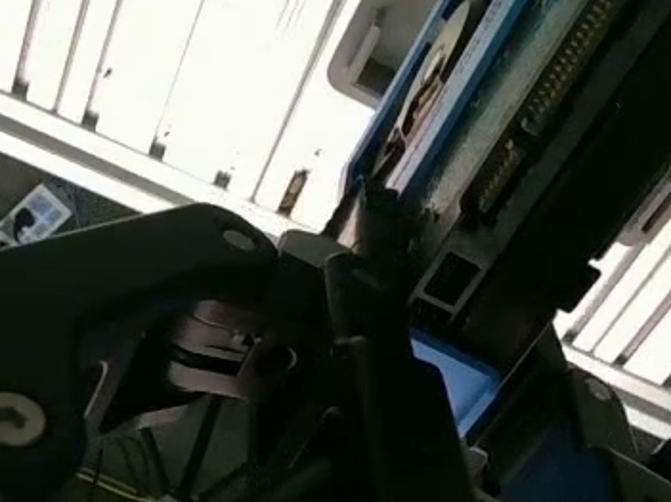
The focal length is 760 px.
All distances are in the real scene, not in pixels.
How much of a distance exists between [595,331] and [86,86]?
0.339 meters

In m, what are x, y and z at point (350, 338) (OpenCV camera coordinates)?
(0.002, 0.011, 0.098)

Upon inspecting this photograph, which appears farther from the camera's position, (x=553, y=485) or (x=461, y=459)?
(x=553, y=485)

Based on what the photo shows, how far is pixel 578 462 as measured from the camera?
10.3 cm

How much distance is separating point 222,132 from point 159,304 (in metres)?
0.358

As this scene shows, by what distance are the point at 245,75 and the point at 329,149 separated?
0.201 feet

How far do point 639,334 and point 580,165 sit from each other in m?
0.408

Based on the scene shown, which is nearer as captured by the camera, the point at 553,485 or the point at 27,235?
the point at 553,485

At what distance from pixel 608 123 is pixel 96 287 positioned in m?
0.072

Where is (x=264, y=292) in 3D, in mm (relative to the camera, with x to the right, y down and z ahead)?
(-10, 6, 110)

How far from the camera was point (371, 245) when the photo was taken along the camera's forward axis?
133mm

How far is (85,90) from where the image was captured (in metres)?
0.438

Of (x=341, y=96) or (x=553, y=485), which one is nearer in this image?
(x=553, y=485)

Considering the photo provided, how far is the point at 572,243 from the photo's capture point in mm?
115

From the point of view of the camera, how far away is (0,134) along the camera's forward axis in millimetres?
450

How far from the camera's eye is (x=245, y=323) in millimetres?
108

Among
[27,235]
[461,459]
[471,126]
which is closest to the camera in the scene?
[461,459]

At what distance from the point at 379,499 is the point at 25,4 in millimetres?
415

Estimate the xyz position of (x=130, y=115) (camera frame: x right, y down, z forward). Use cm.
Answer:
(-11.4, -7.6, 44.3)

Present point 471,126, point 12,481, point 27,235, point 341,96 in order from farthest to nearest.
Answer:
point 27,235, point 341,96, point 471,126, point 12,481

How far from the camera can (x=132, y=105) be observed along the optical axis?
0.440m

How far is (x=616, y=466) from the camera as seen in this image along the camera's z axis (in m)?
0.096

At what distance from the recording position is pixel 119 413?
3.98 inches
